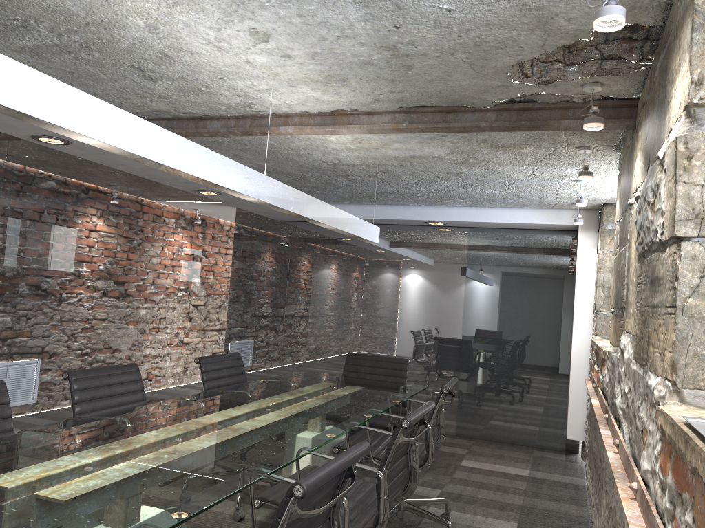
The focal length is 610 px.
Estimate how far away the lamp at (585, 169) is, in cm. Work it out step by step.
Endpoints: (584, 145), (585, 180)
Physical span ≈ 18.8 cm
Apparent span = √((585 − 584)² + (180 − 145)²) = 35 px
Distance from the camera = focal length × physical span ÷ apparent span = 610 × 18.8 ÷ 35 = 327.7 cm
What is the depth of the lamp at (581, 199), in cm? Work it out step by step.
Endpoints: (582, 180), (580, 207)
Physical span ≈ 18.5 cm
Apparent span = √((582 − 580)² + (207 − 180)²) = 27 px
Distance from the camera = focal length × physical span ÷ apparent span = 610 × 18.5 ÷ 27 = 418.0 cm
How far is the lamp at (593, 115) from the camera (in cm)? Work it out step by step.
Endpoints: (593, 81), (593, 131)
Physical span ≈ 19.5 cm
Apparent span = 131 − 81 = 50 px
Distance from the camera = focal length × physical span ÷ apparent span = 610 × 19.5 ÷ 50 = 237.9 cm
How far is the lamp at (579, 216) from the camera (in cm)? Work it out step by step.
Endpoints: (576, 203), (576, 225)
Physical span ≈ 18.0 cm
Apparent span = 225 − 203 = 22 px
Distance from the camera = focal length × physical span ÷ apparent span = 610 × 18.0 ÷ 22 = 499.1 cm
